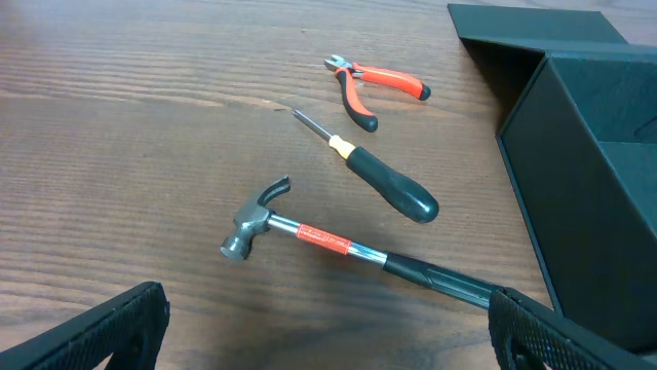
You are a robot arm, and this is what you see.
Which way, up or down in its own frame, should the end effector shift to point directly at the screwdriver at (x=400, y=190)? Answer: down
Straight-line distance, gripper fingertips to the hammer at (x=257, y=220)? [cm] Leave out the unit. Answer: 13.0
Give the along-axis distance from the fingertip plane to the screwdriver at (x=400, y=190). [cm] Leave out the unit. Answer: 13.6
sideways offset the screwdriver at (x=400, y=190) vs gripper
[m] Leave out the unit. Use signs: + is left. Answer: -0.049
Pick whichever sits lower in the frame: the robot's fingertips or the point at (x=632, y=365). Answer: The point at (x=632, y=365)
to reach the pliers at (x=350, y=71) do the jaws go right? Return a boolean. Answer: True
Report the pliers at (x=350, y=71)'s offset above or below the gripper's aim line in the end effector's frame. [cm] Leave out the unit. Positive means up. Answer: 3.0
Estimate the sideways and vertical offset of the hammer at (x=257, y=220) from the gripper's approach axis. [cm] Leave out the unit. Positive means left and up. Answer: 4.7, -4.3
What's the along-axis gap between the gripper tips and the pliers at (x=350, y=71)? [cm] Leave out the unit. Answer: 26.7
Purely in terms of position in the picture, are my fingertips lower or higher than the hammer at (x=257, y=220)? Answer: Lower
